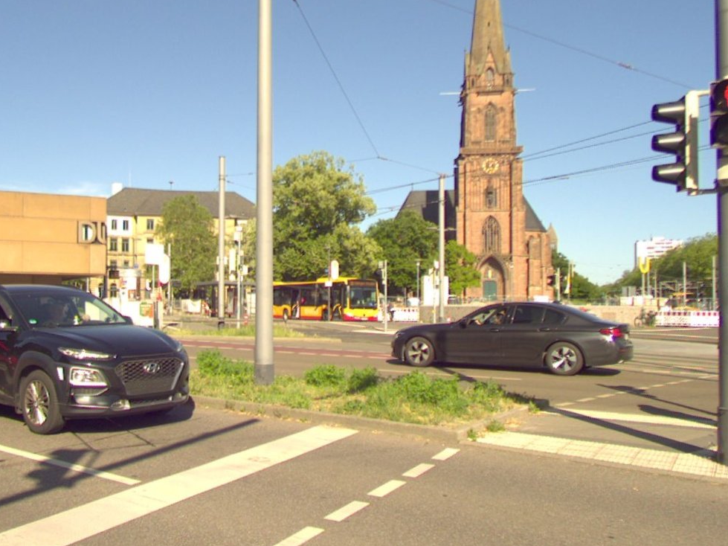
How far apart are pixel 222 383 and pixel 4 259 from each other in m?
34.6

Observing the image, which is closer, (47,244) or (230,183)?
(230,183)

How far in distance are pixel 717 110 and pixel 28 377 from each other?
683 cm

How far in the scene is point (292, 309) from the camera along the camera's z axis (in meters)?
54.3

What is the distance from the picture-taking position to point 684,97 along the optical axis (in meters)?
7.24

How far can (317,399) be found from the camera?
32.4 feet

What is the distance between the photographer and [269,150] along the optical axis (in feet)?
37.4

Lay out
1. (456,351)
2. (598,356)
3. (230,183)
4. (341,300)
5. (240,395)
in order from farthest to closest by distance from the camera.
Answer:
(341,300) > (230,183) > (456,351) > (598,356) > (240,395)

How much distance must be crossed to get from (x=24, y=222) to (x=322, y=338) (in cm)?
2342

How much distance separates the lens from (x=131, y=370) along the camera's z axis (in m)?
7.34

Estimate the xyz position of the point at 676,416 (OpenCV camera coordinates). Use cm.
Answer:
(390, 181, 1042)

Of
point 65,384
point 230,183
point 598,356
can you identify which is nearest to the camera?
point 65,384

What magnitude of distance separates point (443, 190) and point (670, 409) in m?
25.9

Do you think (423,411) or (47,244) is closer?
(423,411)

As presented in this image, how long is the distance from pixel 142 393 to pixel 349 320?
4057 cm

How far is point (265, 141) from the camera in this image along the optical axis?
1139 centimetres

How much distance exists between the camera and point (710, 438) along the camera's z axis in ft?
27.5

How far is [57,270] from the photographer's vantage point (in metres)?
42.0

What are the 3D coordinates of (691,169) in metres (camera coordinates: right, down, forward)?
(2.70, -0.85, 6.93)

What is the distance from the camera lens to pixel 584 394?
42.2 ft

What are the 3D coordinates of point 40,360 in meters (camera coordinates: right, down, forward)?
(-3.23, 0.86, 7.00)

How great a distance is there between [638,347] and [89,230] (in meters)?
36.0
